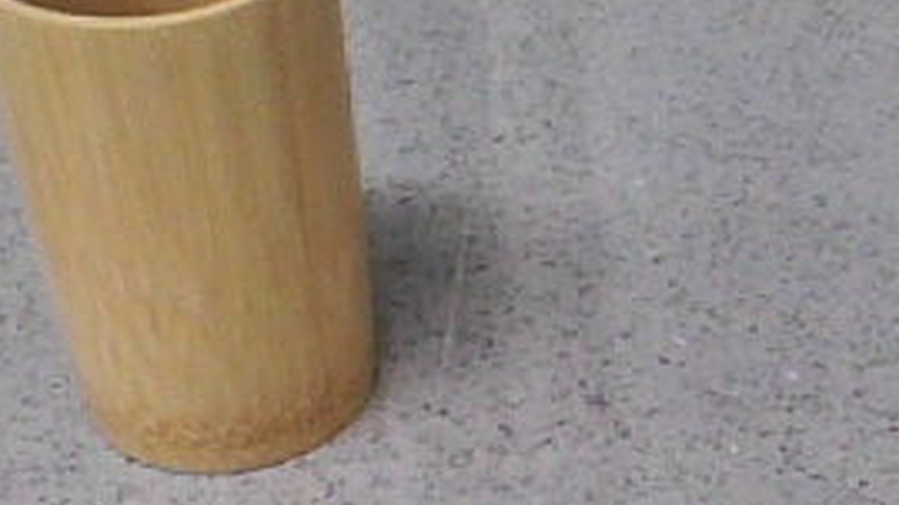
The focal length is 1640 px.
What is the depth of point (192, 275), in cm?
36.5
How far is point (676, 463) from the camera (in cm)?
41.2
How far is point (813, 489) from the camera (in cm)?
40.5
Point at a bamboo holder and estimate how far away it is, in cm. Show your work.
Position in the image: (235, 366)
Endpoints: (27, 199), (348, 104)
Size in pixels = √((348 − 27)² + (199 − 104)²) = 335 px
Actual size ≈ 7.3 cm
Depth = focal length × actual size / size in pixels = 1640 × 7.3 / 335 = 35.7 cm
